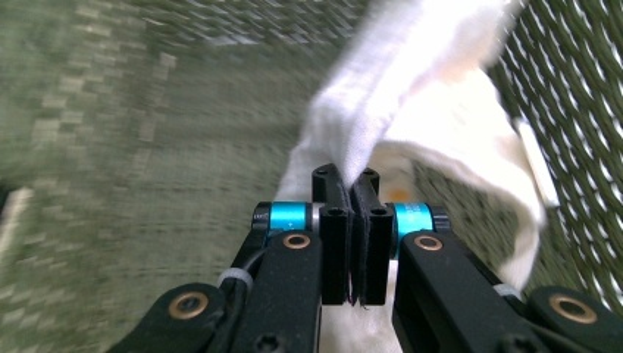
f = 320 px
* **distance from camera to the spot at x=185, y=224:** 0.18 m.
* **the spot at x=59, y=272 distance from viewpoint:** 0.16 m.
* **the spot at x=221, y=200 range from camera:** 0.19 m.
* **foreground pick, the spot at x=573, y=80 vs the spot at x=512, y=40:** The spot at x=573, y=80.
* **the spot at x=185, y=224 to the spot at x=573, y=80 straight line:** 0.22 m.
* **closest to lens, the spot at x=531, y=241 or the spot at x=152, y=18:** The spot at x=531, y=241.
* **distance from the spot at x=512, y=40 to the spot at x=152, y=18:** 0.25 m.
* **3D distance between the spot at x=221, y=200 and the spot at x=531, y=241:** 0.17 m.
